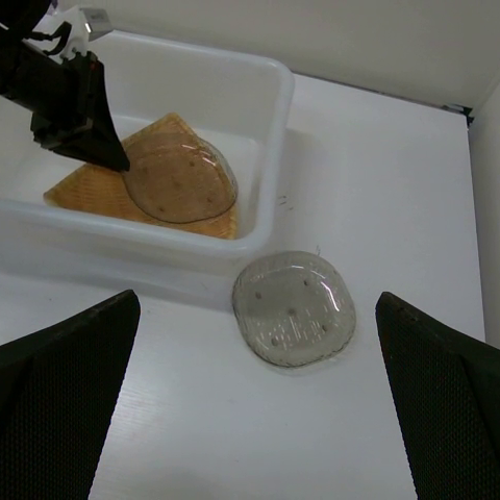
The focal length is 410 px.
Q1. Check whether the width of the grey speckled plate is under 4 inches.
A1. nope

